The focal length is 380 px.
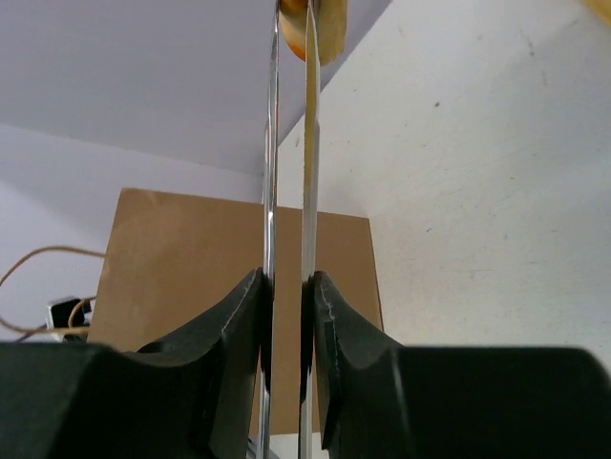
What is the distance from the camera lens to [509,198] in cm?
31.0

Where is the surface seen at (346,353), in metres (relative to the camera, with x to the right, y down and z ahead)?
(0.007, 0.022, 0.069)

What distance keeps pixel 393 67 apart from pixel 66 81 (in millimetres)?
657

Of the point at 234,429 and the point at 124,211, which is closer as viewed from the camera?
the point at 234,429

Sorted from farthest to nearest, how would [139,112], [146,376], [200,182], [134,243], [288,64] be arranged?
[200,182] > [139,112] > [288,64] > [134,243] > [146,376]

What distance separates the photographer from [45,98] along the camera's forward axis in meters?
0.801

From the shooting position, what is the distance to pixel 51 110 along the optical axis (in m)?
0.843

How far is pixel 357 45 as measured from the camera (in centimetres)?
62.1

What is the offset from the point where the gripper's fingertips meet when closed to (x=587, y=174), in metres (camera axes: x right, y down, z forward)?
(0.200, -0.058, 0.105)

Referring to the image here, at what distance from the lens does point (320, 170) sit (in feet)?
2.298

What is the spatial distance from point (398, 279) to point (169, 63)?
58.2 cm

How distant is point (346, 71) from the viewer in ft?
2.143

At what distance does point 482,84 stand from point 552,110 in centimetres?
8.7

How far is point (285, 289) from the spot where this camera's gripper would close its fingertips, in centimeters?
27.9

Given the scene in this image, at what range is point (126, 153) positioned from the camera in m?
1.007

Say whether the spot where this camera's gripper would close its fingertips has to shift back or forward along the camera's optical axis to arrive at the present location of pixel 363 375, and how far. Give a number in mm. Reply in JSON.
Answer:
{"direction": "back", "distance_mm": 105}

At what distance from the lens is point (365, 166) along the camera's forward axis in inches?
21.49

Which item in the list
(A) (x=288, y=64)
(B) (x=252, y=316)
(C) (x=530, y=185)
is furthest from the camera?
(A) (x=288, y=64)

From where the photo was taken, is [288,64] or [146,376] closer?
[146,376]

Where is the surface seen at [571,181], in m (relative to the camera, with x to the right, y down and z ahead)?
(0.190, -0.038, 0.264)

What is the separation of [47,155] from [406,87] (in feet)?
2.940

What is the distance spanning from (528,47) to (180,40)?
21.64 inches

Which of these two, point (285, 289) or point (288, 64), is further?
point (288, 64)

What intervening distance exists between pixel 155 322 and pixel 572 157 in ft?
1.237

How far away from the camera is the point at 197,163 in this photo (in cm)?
108.3

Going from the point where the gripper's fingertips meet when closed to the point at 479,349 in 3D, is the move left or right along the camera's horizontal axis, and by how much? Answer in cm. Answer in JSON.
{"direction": "right", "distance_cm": 2.2}

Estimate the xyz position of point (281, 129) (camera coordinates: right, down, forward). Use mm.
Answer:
(-60, -258, 914)
